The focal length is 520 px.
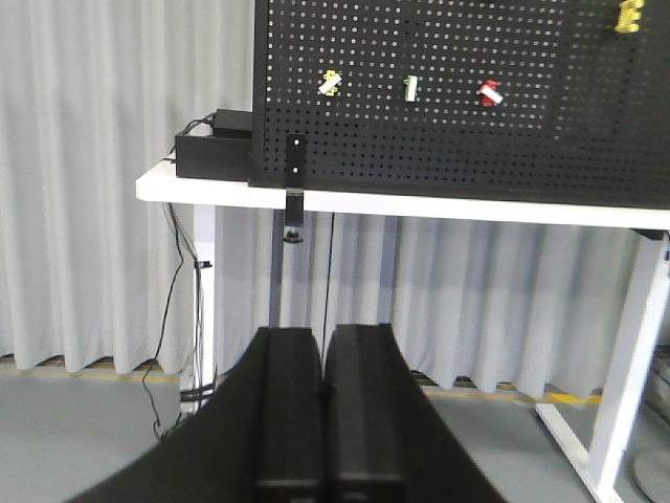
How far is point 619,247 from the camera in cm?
166.2

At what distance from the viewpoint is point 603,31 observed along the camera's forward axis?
0.817 m

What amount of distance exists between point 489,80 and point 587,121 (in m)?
0.182

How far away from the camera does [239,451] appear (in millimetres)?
76

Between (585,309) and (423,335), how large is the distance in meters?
0.537

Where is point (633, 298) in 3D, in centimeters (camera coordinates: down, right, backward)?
(16.9, 75.4, -126.6)

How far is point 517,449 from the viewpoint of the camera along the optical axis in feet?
5.078

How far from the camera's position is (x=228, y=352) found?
5.693 feet

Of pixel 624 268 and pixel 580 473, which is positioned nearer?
pixel 580 473

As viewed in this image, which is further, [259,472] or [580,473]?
[580,473]

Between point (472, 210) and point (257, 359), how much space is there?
0.800 metres

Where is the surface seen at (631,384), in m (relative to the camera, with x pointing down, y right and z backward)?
(0.382, 0.756, -1.279)

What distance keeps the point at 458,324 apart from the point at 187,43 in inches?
47.65

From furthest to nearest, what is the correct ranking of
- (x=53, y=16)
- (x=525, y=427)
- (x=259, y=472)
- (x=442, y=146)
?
(x=525, y=427)
(x=53, y=16)
(x=442, y=146)
(x=259, y=472)

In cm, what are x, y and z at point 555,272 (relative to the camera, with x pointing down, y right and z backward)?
(14.1, 73.4, -164.9)

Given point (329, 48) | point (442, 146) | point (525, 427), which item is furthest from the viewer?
point (525, 427)

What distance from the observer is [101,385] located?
1681 mm

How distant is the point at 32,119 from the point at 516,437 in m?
1.741

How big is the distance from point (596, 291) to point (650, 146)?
0.963m

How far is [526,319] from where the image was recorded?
173.2 centimetres

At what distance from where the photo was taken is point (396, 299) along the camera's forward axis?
167.5 cm

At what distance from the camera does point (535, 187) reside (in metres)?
0.878

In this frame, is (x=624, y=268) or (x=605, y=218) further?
(x=624, y=268)
